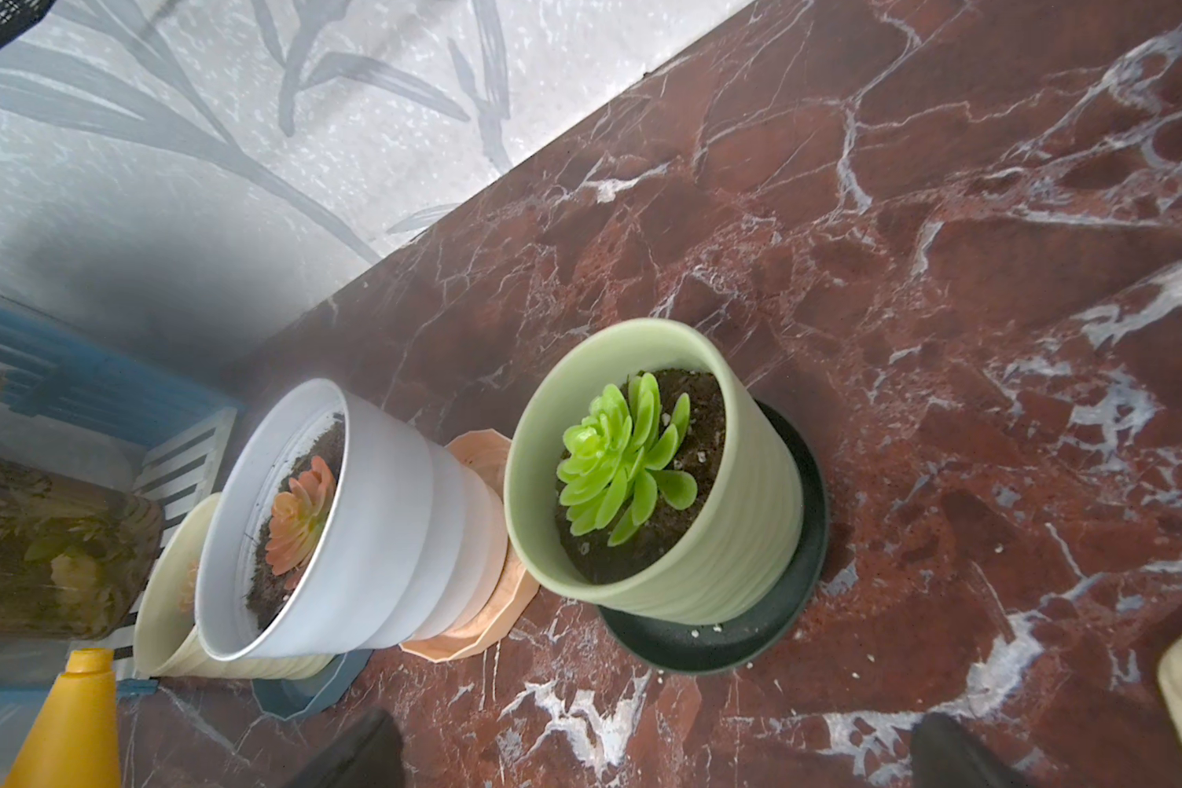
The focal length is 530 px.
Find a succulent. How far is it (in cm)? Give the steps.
Position in the image: (616, 470)
Edge pixels: (619, 388), (631, 537)
Span in the image = sqrt((631 - 619)^2 + (537 - 388)^2) = 149 px
True span: about 5.5 cm
Distance from the camera = focal length * true span / span in the image = 530 * 5.5 / 149 = 19.6 cm
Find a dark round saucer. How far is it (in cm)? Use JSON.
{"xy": [726, 644], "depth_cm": 24.3}
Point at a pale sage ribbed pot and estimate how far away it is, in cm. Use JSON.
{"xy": [721, 569], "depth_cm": 18.6}
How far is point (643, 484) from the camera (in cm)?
19.8
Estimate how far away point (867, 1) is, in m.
0.343
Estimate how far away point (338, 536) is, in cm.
22.5
